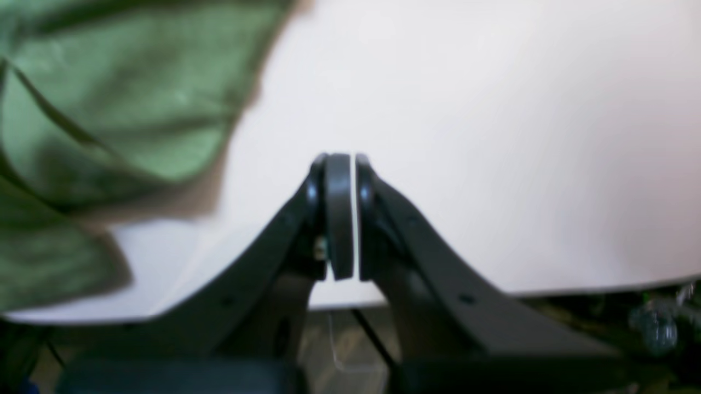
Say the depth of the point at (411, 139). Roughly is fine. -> Roughly 7 inches
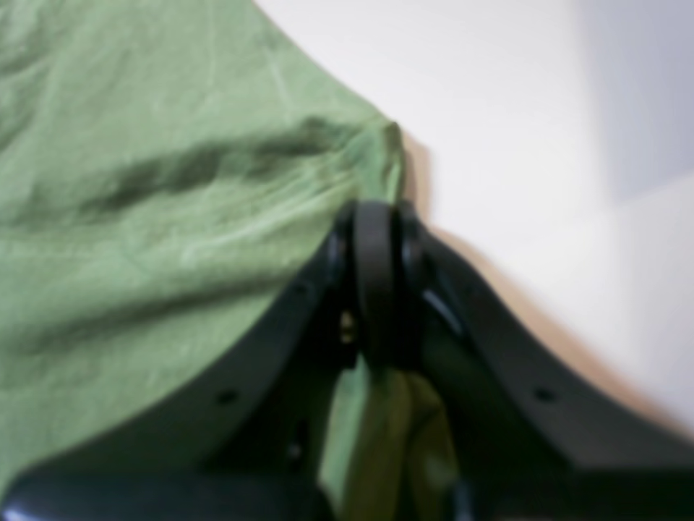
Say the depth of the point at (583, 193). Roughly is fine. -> Roughly 4 inches
